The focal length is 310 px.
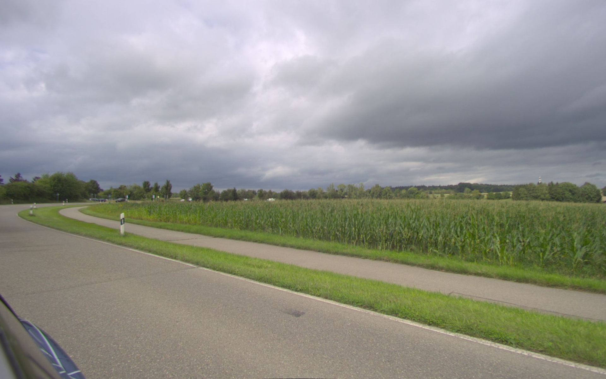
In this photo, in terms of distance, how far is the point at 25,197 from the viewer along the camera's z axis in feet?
255

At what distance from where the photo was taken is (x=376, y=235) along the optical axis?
12183mm

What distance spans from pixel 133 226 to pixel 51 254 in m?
16.9

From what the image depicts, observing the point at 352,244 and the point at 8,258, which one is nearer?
the point at 8,258

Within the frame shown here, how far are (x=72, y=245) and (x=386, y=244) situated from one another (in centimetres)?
1193

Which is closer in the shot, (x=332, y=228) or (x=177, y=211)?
(x=332, y=228)

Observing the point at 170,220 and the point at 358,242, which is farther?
the point at 170,220

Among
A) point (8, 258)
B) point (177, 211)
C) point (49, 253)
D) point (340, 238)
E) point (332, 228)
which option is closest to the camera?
point (8, 258)

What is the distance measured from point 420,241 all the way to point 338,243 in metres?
3.76

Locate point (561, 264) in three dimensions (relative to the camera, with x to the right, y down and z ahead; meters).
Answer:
(8.10, 2.29, 9.69)

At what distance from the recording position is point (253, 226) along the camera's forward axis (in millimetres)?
19623

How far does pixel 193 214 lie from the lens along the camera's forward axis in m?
24.4

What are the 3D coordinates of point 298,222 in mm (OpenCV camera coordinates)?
(11, 1807, 17102)

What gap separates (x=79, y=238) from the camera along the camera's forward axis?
13.3m

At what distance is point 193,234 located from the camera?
18.0m

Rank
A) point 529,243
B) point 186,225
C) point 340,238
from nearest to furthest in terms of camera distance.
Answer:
point 529,243 < point 340,238 < point 186,225

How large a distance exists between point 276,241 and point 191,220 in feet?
32.6

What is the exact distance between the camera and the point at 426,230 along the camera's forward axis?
12.4m

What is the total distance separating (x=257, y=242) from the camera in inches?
559

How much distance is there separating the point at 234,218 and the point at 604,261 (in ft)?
53.6

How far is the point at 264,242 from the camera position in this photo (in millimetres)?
14123

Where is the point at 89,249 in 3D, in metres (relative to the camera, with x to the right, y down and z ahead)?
(-6.59, 1.87, 9.95)

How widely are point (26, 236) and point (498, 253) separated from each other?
761 inches
